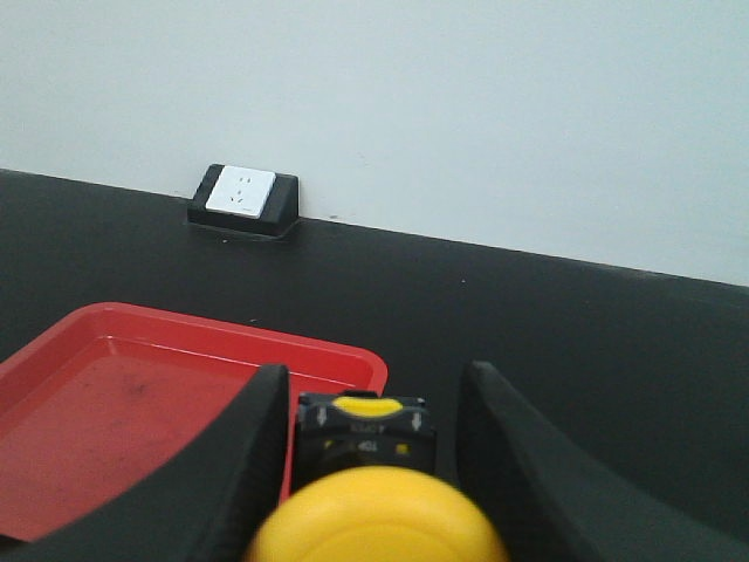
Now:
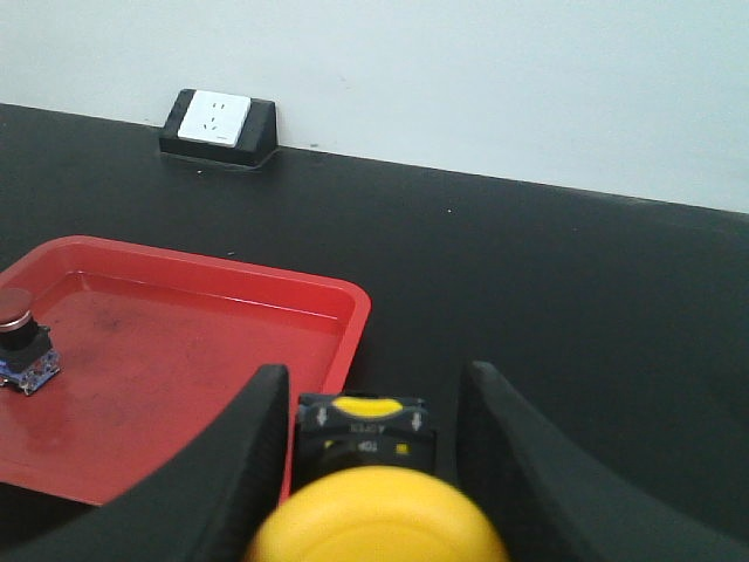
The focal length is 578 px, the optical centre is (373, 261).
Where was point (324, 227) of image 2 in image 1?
[343, 296]
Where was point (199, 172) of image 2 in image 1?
[225, 242]
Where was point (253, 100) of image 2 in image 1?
[277, 174]
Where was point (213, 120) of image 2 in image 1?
[239, 193]
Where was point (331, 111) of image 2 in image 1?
[351, 186]
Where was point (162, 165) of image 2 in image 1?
[189, 235]
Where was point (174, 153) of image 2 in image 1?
[202, 224]
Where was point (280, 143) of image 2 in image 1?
[301, 214]
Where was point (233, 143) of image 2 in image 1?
[257, 214]
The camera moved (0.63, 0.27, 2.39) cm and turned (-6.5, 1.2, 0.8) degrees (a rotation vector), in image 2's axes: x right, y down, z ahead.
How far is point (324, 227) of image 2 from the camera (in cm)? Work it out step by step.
Match in image 1: (343, 296)
Lens distortion: small
Corrected for the turn = (343, 296) rotated by (6.5, -1.2, -0.8) degrees = (331, 231)
Shift in x = 331 - 324 = 7 px, too small to triangulate
Estimated depth ≈ 69.8 cm
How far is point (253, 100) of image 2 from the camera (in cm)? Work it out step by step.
Match in image 1: (277, 174)
Lens distortion: small
Corrected for the turn = (277, 174) rotated by (6.5, -1.2, -0.8) degrees = (260, 107)
Shift in x = 260 - 253 = 7 px, too small to triangulate
Estimated depth ≈ 85.1 cm
